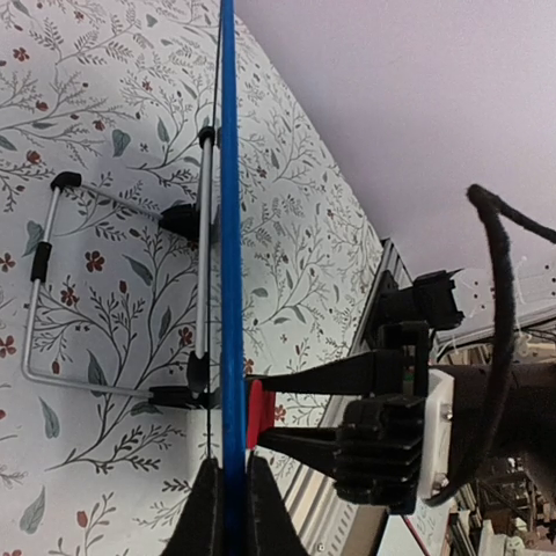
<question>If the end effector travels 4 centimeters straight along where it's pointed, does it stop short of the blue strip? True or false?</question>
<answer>False</answer>
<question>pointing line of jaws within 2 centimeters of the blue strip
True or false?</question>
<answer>False</answer>
